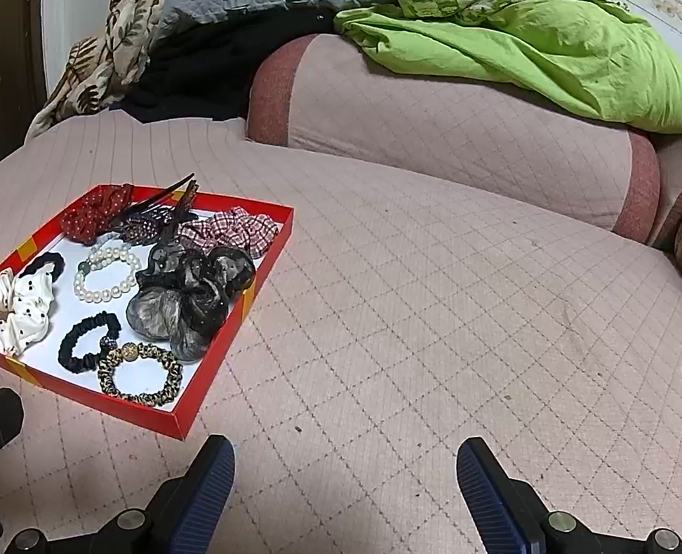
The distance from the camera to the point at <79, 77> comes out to 68.2 centimetres.
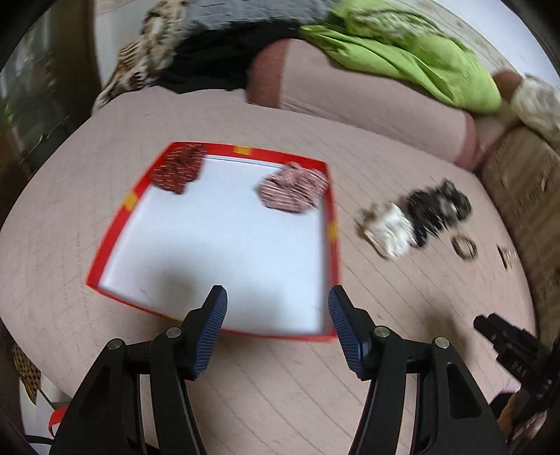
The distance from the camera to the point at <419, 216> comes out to 28.6 centimetres.
